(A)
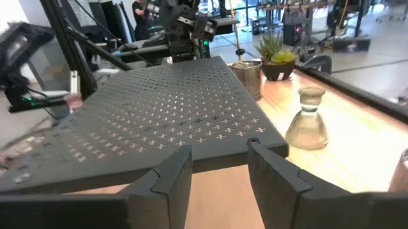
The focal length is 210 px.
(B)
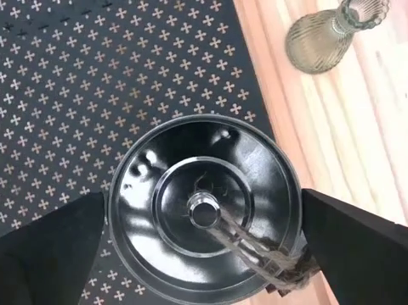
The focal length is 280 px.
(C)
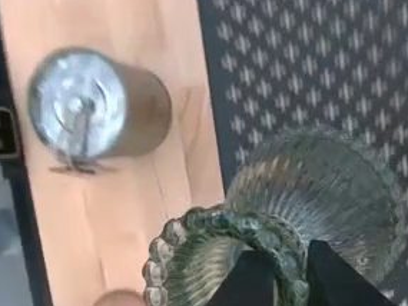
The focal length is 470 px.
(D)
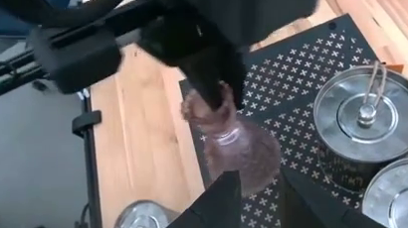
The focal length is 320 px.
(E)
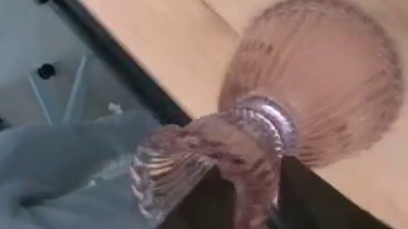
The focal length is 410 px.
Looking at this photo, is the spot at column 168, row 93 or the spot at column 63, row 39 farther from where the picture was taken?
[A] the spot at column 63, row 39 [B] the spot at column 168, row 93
A
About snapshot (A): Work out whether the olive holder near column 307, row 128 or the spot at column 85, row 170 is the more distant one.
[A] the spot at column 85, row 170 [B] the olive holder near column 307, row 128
B
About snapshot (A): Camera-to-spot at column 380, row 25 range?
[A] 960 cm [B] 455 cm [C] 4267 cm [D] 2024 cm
B
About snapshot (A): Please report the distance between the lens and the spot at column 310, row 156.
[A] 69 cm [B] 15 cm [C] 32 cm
C
